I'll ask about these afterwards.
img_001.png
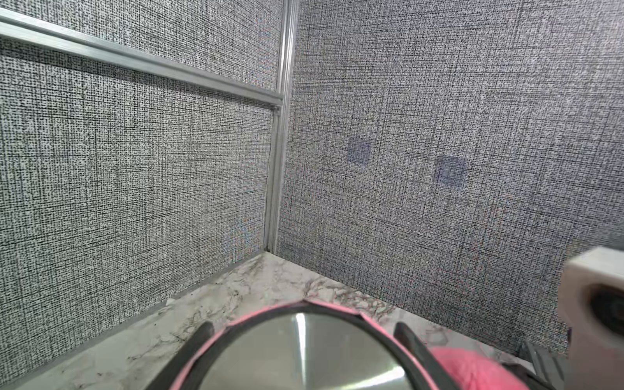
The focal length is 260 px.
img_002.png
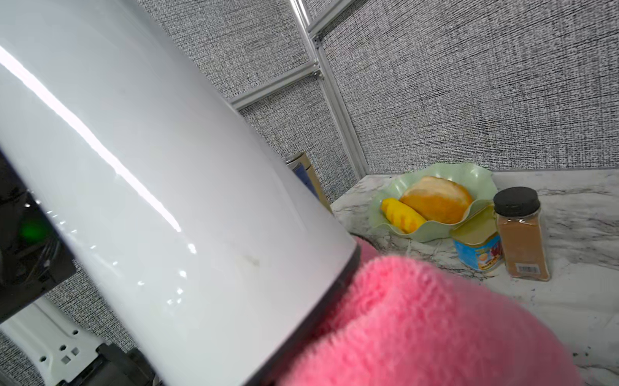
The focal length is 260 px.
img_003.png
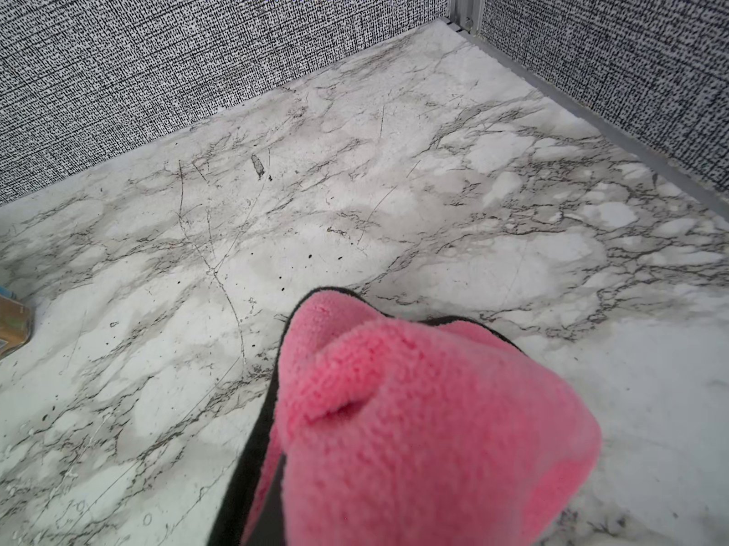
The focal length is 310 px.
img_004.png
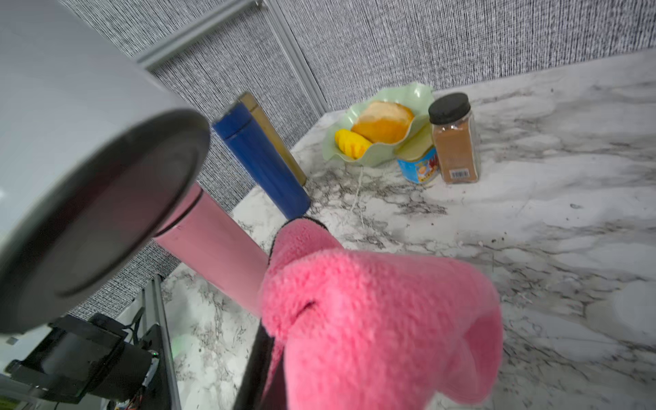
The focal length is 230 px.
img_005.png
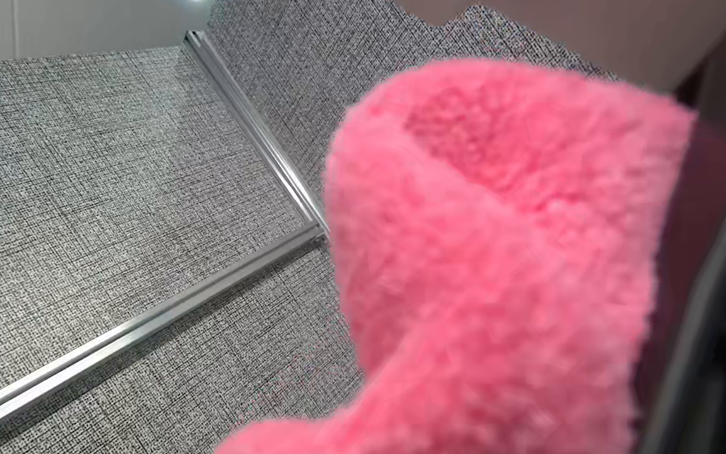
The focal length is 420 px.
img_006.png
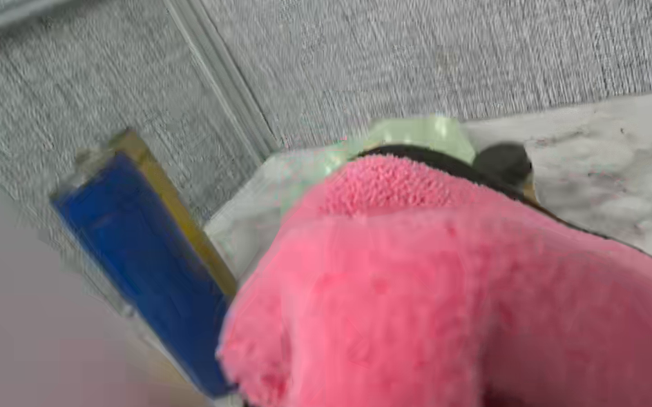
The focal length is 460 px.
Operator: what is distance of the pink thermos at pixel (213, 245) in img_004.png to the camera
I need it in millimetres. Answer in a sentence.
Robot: The pink thermos at pixel (213, 245) in img_004.png sits 227 millimetres from the camera.
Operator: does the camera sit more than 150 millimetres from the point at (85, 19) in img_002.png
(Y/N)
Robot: N.
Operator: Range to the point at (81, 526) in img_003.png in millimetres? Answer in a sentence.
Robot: Seen from the camera, the point at (81, 526) in img_003.png lies at a depth of 178 millimetres.
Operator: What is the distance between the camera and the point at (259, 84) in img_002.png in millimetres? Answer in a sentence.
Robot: From the lens, the point at (259, 84) in img_002.png is about 747 millimetres away.
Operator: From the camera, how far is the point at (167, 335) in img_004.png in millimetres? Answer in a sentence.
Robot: Relative to the camera, the point at (167, 335) in img_004.png sits at a depth of 431 millimetres.
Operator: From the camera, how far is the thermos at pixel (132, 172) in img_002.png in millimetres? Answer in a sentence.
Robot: The range from the camera to the thermos at pixel (132, 172) in img_002.png is 62 millimetres.
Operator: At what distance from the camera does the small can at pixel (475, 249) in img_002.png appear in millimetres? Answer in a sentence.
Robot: The depth of the small can at pixel (475, 249) in img_002.png is 357 millimetres.
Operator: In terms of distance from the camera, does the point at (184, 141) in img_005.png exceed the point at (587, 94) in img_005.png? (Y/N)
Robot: Y.
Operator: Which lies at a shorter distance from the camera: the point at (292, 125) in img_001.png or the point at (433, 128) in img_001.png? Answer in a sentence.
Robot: Of the two, the point at (292, 125) in img_001.png and the point at (433, 128) in img_001.png, the one nearest the camera is the point at (433, 128) in img_001.png.
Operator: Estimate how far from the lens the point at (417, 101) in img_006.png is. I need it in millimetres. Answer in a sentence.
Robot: The camera is separated from the point at (417, 101) in img_006.png by 695 millimetres.
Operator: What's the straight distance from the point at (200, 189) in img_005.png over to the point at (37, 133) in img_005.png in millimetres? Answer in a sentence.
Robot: The straight-line distance between the point at (200, 189) in img_005.png and the point at (37, 133) in img_005.png is 258 millimetres.
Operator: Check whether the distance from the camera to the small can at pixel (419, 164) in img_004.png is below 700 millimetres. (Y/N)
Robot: Y.
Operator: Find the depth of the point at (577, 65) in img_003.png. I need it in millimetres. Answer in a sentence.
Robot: The camera sees the point at (577, 65) in img_003.png at a depth of 368 millimetres.
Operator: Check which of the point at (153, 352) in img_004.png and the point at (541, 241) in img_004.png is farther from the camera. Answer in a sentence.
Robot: For the point at (153, 352) in img_004.png versus the point at (541, 241) in img_004.png, the deeper object is the point at (153, 352) in img_004.png.
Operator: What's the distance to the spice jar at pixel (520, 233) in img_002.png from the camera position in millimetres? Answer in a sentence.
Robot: The z-distance from the camera to the spice jar at pixel (520, 233) in img_002.png is 301 millimetres.
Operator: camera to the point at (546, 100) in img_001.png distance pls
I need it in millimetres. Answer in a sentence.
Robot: The distance between the lens and the point at (546, 100) in img_001.png is 555 millimetres.
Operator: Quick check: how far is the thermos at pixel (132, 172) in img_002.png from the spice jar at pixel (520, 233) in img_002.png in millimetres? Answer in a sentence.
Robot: In the real scene, the thermos at pixel (132, 172) in img_002.png and the spice jar at pixel (520, 233) in img_002.png are separated by 383 millimetres, point to point.
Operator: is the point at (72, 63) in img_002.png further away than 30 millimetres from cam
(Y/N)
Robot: Y.
